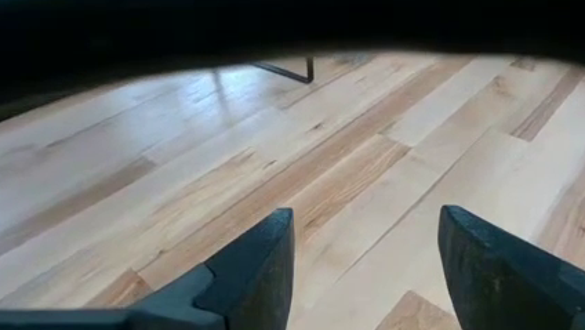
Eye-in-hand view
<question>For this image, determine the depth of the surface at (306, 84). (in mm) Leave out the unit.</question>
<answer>558</answer>
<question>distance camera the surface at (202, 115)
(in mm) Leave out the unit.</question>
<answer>521</answer>
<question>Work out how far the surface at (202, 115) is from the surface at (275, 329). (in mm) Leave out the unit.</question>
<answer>454</answer>
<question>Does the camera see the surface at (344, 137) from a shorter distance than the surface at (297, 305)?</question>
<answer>No.</answer>
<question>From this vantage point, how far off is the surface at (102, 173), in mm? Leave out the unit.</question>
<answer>446</answer>
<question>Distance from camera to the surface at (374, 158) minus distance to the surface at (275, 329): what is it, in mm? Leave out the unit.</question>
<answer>343</answer>
